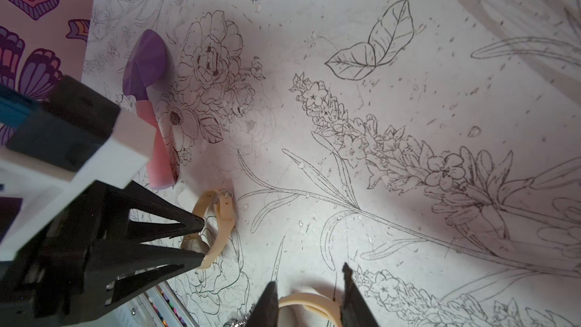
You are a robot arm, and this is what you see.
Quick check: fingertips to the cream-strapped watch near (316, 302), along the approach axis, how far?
Approx. 4.4 centimeters.

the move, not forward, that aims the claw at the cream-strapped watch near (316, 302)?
Go 0.4 centimeters right and 7.0 centimeters down.

